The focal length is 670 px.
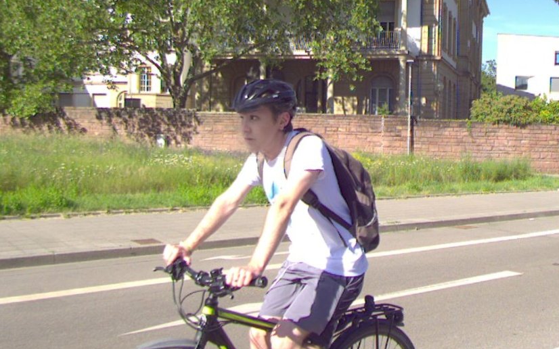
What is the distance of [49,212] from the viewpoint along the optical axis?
11.7 m

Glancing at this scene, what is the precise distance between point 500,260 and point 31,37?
24.8 metres

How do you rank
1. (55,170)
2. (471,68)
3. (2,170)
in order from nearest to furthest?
(2,170) → (55,170) → (471,68)

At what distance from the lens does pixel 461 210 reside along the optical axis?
1398 centimetres

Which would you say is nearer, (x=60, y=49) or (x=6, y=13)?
(x=60, y=49)

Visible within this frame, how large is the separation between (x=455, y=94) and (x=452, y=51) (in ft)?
15.4

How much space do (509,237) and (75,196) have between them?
7.71 meters

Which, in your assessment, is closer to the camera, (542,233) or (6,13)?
(542,233)

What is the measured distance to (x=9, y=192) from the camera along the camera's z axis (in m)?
11.5

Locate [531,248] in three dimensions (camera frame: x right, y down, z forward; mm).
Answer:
(3819, 1073, 9841)

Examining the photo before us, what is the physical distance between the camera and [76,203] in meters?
12.2

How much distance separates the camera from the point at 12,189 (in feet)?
42.8

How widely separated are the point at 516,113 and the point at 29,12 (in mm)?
22666

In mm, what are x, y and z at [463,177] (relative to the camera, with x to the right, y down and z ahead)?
(5662, 93, 20037)

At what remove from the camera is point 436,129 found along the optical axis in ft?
95.6

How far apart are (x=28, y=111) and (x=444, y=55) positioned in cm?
2545

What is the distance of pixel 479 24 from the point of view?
60779 millimetres

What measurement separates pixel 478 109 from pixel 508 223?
57.5 ft

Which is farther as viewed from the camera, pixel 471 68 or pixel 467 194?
pixel 471 68

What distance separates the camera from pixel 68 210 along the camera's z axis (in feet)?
39.1

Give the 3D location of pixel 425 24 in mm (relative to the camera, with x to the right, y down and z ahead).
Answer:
(9159, -9069, 40922)

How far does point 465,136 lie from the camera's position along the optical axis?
1141 inches

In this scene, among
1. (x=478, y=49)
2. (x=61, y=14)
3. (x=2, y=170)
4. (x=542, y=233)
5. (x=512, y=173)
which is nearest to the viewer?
(x=542, y=233)
